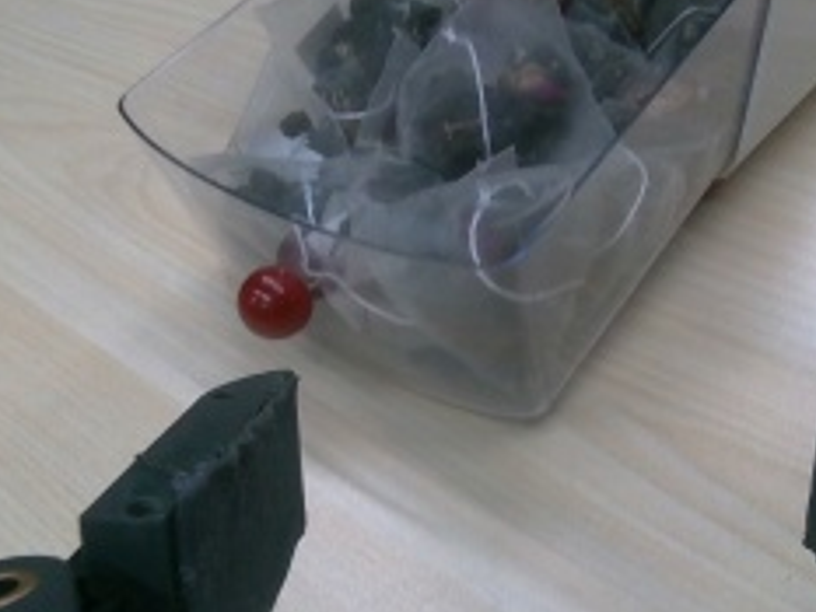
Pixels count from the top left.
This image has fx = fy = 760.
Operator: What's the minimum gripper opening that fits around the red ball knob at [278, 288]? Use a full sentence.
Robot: A gripper closing on the red ball knob at [278, 288] needs an opening of about 1.6 cm.
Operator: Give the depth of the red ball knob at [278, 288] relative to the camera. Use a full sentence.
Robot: The red ball knob at [278, 288] lies at roughly 17.4 cm from the camera.
